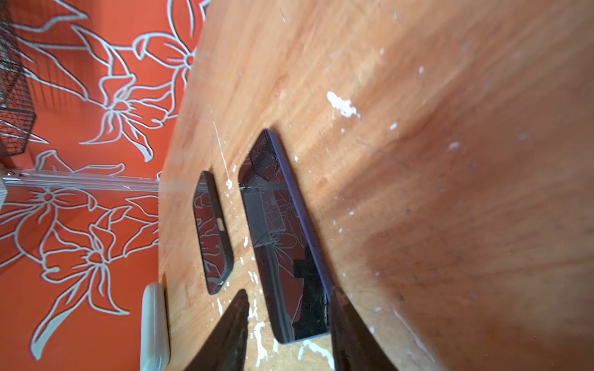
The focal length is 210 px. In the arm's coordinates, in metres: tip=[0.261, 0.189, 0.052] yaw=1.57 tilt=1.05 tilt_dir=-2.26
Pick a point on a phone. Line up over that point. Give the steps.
Phone: at (282, 240)
Where the gripper would land: (345, 283)
Gap right in the image ~ -0.050 m
Gap up in the image ~ 0.017 m
Image right, in the arm's axes = (cos(yaw), sin(yaw)) = (cos(1.57), sin(1.57)) = (0.001, 1.000)
Image up, in the arm's axes = (-sin(yaw), cos(yaw)) = (-1.000, 0.001)
Move = gap right * image right + gap up * image up = -0.050 * (0.001, 1.000) + 0.017 * (-1.000, 0.001) = (-0.017, -0.050) m
Goal = tip + move = (0.261, 0.189) + (-0.017, -0.050) = (0.244, 0.139) m
Length of the move = sqrt((-0.017)**2 + (-0.050)**2) = 0.053 m
Lined up before the move (within 0.02 m)? 0.053 >= 0.02, so no
